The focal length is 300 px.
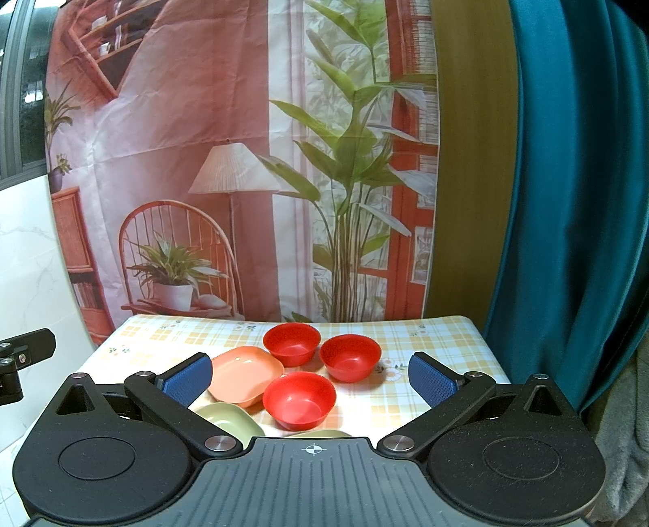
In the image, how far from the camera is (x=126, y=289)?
34.67 inches

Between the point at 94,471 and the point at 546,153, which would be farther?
the point at 546,153

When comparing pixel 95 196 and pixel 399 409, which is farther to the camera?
pixel 95 196

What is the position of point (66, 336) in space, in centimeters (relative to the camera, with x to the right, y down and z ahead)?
(-101.7, 22.3, 94.6)

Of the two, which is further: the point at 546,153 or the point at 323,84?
the point at 323,84

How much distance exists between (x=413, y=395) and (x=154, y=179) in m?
0.803

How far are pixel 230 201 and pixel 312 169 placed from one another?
0.217 m

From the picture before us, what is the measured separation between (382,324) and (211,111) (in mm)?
674

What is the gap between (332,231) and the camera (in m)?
0.719

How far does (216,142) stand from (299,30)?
344 millimetres

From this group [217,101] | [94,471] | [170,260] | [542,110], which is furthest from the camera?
[170,260]

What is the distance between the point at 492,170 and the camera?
61.8cm

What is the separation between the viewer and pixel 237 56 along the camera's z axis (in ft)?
1.826

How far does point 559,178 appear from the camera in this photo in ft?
1.363

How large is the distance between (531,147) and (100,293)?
4.524 ft

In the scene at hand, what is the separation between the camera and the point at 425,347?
625 mm

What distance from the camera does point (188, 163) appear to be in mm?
684

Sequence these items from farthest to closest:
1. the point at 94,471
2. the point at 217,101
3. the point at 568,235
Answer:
the point at 217,101, the point at 568,235, the point at 94,471

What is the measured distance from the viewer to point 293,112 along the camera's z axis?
61.1 centimetres

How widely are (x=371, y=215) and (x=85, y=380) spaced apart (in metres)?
0.679

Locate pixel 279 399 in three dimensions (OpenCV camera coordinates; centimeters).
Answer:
(-5.1, 19.5, 48.5)

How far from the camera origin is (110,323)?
0.958m

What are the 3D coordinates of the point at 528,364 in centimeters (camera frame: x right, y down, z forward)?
(40.8, 15.2, 44.3)
